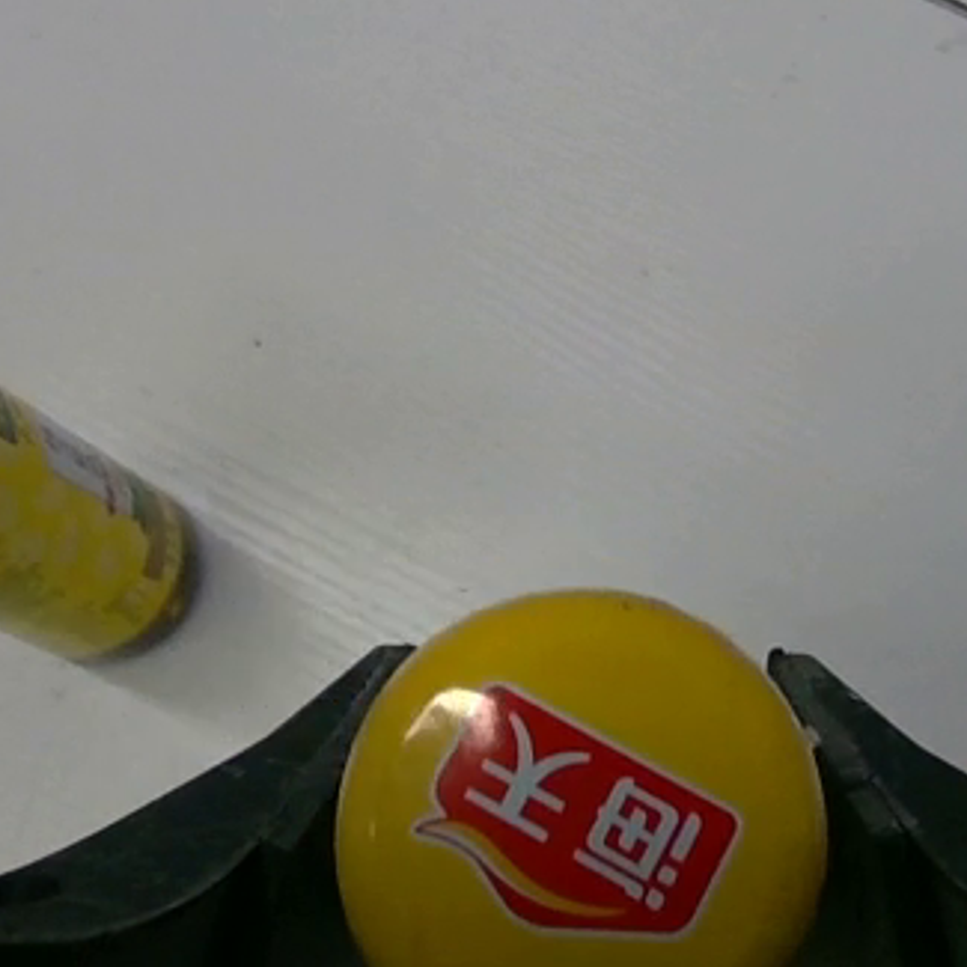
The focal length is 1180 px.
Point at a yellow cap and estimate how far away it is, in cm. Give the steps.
Location: (584, 813)
Endpoints: (337, 840), (822, 840)
Apparent span = 822 - 337 = 485 px
Actual span ~ 3.7 cm
Depth = focal length * actual span / apparent span = 1180 * 3.7 / 485 = 9.0 cm
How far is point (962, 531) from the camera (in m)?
0.285
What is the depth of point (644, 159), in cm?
31.0
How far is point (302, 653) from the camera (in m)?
0.274
